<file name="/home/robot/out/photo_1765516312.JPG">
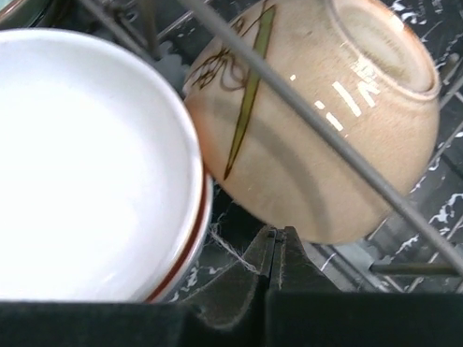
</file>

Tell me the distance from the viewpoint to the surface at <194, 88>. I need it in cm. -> 16.6 cm
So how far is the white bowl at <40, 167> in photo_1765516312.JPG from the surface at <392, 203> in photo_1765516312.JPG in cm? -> 11.8 cm
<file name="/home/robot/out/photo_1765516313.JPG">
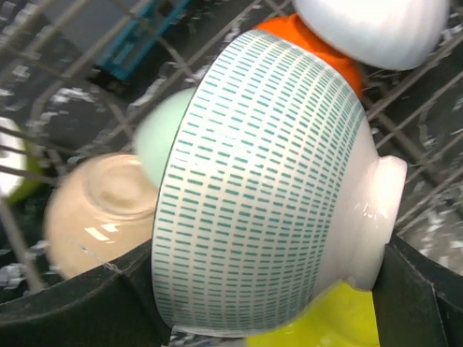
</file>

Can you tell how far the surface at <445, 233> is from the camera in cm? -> 32.1 cm
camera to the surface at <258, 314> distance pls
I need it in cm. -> 11.8 cm
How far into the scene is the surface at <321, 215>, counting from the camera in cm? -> 11.2 cm
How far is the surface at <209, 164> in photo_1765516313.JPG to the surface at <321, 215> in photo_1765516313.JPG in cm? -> 3.5 cm
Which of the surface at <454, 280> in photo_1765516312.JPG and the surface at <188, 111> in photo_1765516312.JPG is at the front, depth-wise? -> The surface at <188, 111> in photo_1765516312.JPG
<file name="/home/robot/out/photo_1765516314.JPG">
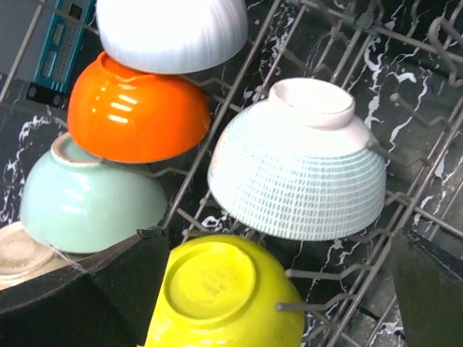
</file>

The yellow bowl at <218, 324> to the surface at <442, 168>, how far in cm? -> 21.0 cm
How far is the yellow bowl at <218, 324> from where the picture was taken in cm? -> 22.7 cm
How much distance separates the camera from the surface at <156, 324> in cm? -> 23.7 cm
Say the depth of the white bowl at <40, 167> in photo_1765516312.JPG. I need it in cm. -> 15.1 cm
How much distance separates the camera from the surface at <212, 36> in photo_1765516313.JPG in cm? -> 47.2 cm
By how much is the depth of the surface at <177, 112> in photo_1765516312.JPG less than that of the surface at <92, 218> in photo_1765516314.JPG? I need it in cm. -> 17.6 cm
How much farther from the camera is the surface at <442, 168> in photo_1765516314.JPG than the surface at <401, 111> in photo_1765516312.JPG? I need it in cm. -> 16.5 cm
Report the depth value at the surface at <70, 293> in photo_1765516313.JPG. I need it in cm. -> 9.0 cm
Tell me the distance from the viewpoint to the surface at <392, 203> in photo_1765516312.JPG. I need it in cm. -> 11.1 cm
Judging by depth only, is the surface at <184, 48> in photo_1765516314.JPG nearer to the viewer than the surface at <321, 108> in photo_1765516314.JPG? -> No
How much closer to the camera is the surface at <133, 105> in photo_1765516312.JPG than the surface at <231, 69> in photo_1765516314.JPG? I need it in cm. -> 26.1 cm
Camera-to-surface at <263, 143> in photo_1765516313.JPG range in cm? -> 10.8 cm
